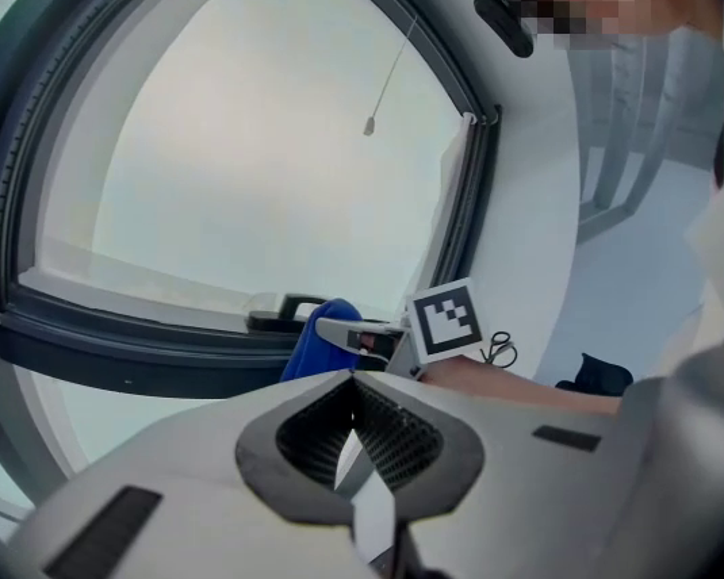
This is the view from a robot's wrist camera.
Could you figure out which of the point at (228, 106) and the point at (436, 282) is farther away?
1: the point at (228, 106)
2: the point at (436, 282)
2
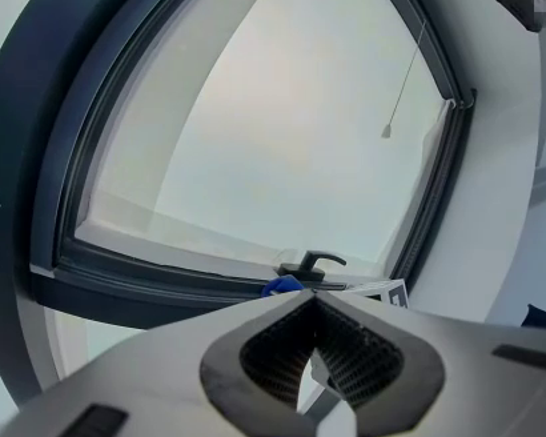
Could you figure out which of the point at (312, 275) and the point at (152, 197) is farther away?
1: the point at (312, 275)
2: the point at (152, 197)
1
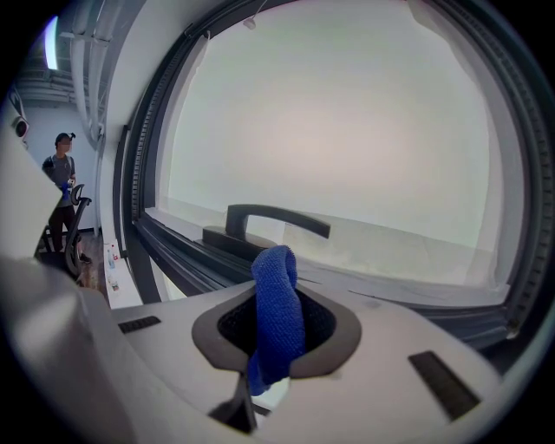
Could you figure out which of the point at (344, 188) and the point at (271, 223) is farther away?
1: the point at (271, 223)
2: the point at (344, 188)
1
